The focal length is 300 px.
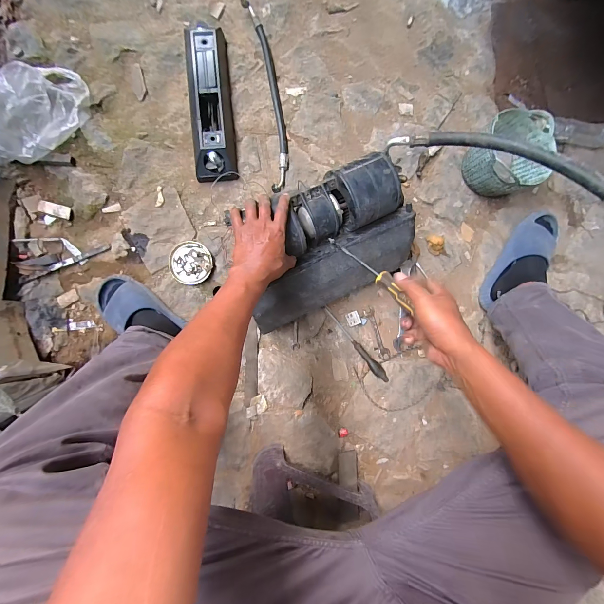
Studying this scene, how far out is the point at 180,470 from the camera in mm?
220

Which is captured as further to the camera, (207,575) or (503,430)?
(503,430)

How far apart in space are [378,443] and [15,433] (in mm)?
707

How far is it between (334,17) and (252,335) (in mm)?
888

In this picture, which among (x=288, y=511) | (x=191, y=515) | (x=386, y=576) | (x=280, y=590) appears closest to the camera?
(x=191, y=515)

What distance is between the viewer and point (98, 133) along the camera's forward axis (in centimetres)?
73.9

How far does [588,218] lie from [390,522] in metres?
0.988

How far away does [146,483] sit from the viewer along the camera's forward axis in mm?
208

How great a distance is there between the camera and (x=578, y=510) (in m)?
0.265

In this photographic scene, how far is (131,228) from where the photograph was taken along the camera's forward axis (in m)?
0.744

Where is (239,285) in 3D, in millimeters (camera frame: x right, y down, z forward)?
(-82, -22, 393)

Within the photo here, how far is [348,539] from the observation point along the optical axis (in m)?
0.384

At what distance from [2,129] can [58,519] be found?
2.672 ft

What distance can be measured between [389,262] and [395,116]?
44.0 centimetres

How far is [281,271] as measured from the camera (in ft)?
1.564

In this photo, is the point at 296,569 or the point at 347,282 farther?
the point at 347,282

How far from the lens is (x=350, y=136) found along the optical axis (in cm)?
80.8

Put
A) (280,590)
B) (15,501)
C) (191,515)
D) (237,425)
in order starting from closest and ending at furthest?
(191,515)
(15,501)
(280,590)
(237,425)

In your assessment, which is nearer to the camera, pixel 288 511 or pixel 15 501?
pixel 15 501

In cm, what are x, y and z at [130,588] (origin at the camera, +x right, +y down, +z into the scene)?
(-9.4, 15.7, 16.3)

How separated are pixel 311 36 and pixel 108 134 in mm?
594

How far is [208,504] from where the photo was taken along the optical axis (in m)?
0.231

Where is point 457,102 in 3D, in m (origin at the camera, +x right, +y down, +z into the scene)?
(0.429, -0.552, 0.822)
